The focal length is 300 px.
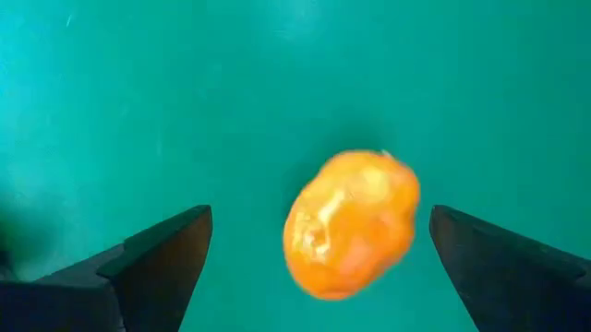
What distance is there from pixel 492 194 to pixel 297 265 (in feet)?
0.50

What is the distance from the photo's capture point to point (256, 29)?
0.18 metres

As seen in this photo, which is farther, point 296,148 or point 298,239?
point 296,148

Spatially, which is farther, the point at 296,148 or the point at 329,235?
the point at 296,148

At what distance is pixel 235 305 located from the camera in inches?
9.04

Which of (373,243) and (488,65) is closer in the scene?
(373,243)

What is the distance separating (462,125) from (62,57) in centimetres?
25.6

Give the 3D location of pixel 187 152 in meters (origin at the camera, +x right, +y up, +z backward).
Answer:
(-0.072, 0.011, -0.197)

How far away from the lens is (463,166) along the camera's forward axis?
20.8cm

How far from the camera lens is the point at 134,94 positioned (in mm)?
186

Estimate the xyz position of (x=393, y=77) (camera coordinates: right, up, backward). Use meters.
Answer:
(0.062, 0.058, -0.190)

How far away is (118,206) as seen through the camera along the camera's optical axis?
0.20 meters

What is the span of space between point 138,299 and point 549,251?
3.80 inches

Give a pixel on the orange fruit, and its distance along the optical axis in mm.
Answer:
[351, 224], 159 mm

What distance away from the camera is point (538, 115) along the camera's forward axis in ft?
0.66

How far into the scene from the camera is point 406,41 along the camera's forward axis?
18.5 cm

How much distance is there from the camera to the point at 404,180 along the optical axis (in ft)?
0.53

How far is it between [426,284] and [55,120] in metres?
0.28
